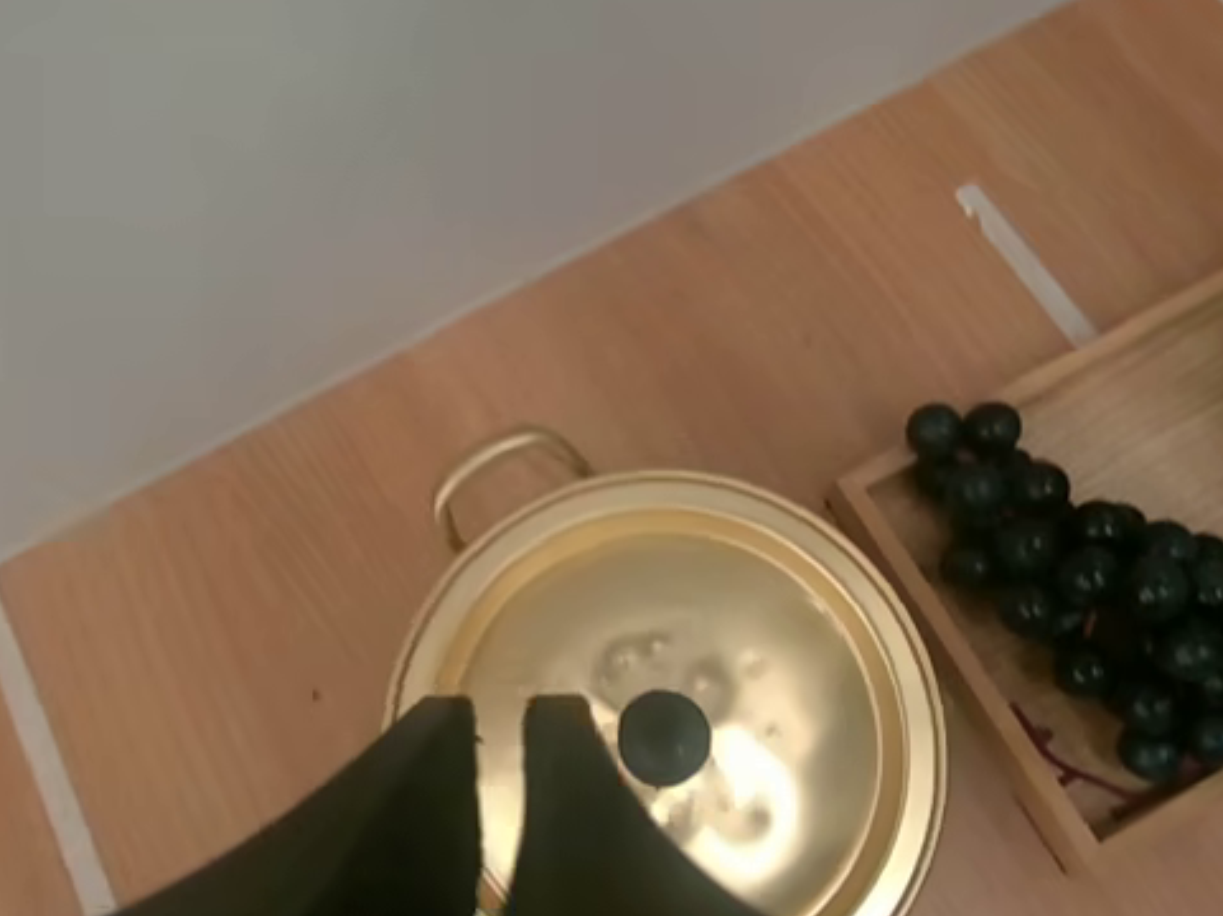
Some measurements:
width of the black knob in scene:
2.6 cm
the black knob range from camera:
27.7 cm
